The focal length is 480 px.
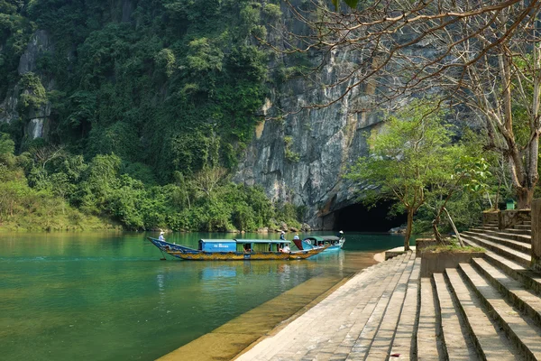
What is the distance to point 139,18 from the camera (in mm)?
59125

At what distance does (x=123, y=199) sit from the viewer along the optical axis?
149 ft

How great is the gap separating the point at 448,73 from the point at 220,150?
125 ft

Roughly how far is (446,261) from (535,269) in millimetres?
3078

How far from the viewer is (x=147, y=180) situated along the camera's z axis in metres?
50.4

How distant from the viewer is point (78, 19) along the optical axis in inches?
2415

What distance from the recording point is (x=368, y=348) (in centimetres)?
502

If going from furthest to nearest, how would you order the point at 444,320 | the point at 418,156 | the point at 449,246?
the point at 418,156, the point at 449,246, the point at 444,320

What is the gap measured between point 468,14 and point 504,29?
3.37 metres

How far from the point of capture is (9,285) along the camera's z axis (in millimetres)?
13961

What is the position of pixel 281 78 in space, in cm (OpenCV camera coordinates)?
(120, -1093, 5075)

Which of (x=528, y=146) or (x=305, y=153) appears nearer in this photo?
(x=528, y=146)

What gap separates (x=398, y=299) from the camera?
764cm

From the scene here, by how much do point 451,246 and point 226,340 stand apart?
176 inches

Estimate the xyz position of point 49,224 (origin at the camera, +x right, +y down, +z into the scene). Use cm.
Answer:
(-1934, 382, 4153)

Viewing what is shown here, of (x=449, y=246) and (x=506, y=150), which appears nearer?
(x=449, y=246)

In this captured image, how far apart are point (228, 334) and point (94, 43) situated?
183ft

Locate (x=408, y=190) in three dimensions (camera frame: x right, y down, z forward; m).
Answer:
(6.28, 0.47, 21.72)

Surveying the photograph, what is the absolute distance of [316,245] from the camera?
27641 mm

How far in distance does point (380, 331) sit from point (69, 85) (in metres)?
60.7

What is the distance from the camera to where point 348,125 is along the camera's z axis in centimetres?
4953

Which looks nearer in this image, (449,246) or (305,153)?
(449,246)

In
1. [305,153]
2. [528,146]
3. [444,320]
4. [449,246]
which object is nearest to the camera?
[444,320]
